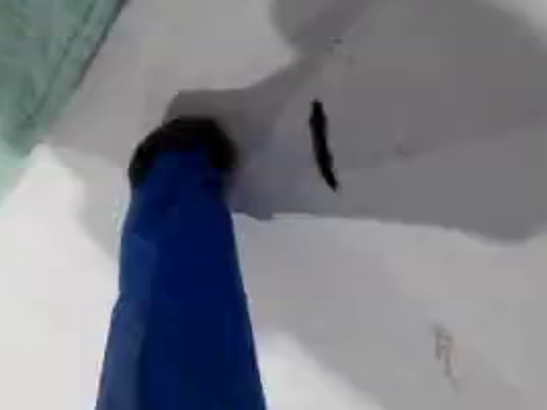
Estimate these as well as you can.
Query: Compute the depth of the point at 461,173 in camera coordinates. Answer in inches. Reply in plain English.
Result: The point at 461,173 lies at roughly 5.2 inches from the camera.
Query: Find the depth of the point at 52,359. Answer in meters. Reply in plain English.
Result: The point at 52,359 is at a depth of 0.189 meters.
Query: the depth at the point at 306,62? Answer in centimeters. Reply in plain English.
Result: In this image, the depth of the point at 306,62 is roughly 13.7 centimeters.
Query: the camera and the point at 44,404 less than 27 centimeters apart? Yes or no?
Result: yes
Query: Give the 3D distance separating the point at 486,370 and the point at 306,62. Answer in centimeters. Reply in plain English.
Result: A straight line from the point at 486,370 to the point at 306,62 would be 4.9 centimeters long.
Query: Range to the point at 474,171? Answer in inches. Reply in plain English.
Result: In this image, the depth of the point at 474,171 is roughly 5.2 inches.
